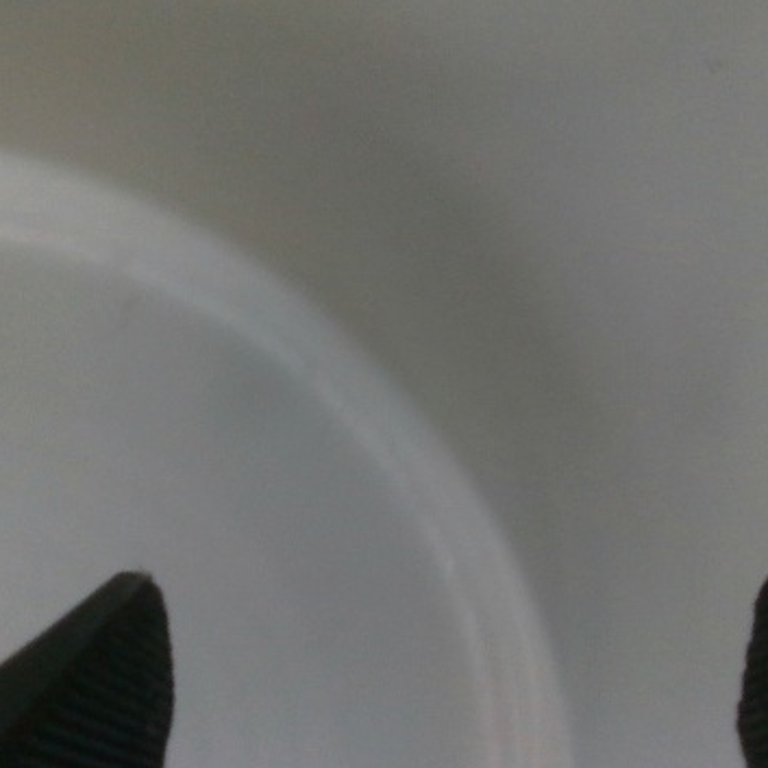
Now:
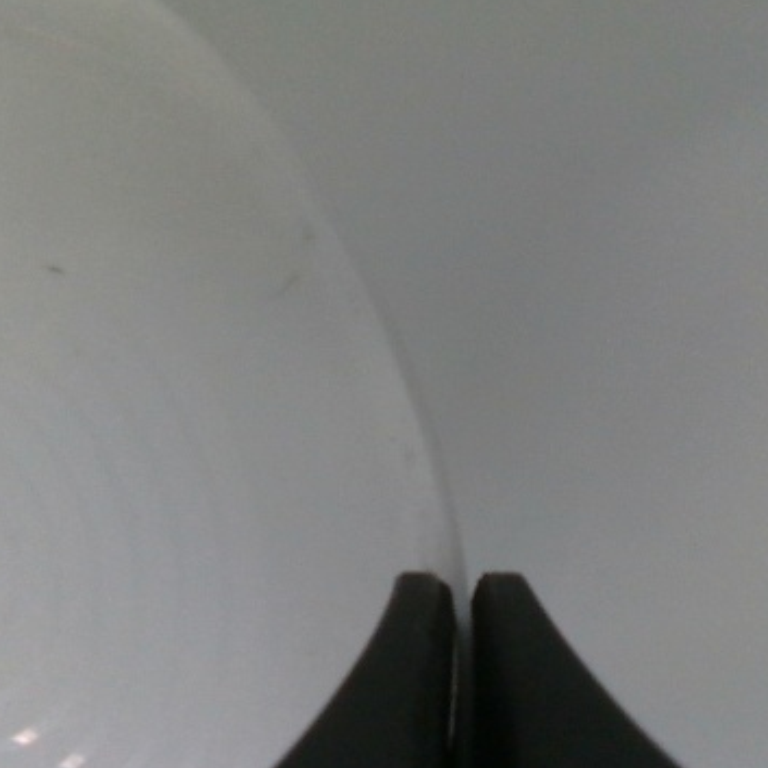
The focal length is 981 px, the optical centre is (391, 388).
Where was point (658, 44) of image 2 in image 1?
out of view
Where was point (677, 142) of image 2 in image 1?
out of view
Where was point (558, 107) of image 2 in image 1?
out of view
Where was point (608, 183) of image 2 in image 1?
out of view
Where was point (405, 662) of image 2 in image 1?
on the gripper
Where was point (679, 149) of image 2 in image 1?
out of view
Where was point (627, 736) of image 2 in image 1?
on the gripper
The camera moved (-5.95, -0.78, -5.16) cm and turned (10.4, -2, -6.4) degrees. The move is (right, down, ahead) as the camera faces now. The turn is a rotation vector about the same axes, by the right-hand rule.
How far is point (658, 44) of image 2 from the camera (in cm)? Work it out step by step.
In image 1: out of view, so can't triangulate
Depth: about 20.2 cm
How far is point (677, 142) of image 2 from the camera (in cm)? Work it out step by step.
In image 1: out of view, so can't triangulate
Depth: about 20.1 cm
